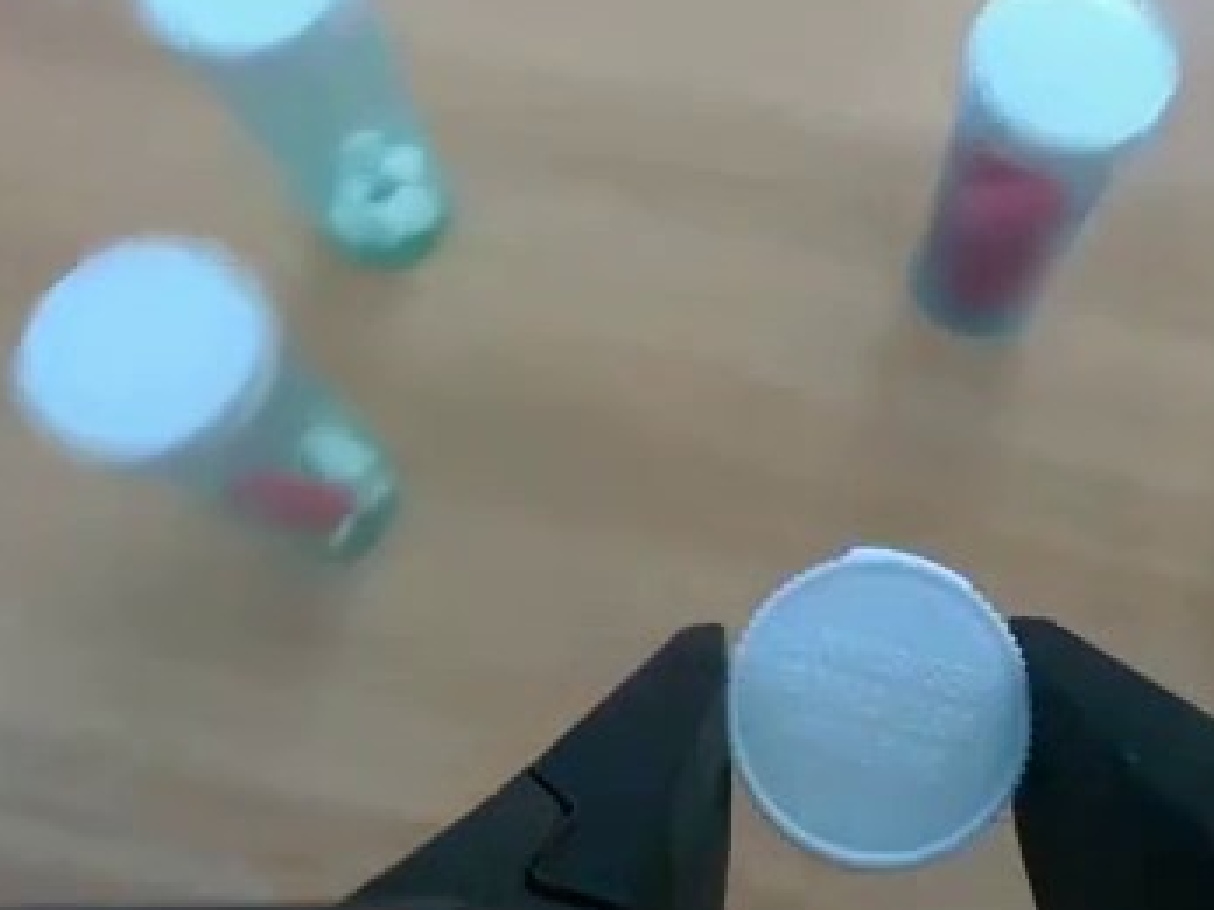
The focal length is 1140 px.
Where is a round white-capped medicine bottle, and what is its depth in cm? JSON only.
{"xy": [879, 705], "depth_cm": 9.7}
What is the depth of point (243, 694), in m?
0.176
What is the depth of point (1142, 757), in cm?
7.6
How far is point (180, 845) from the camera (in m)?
0.170
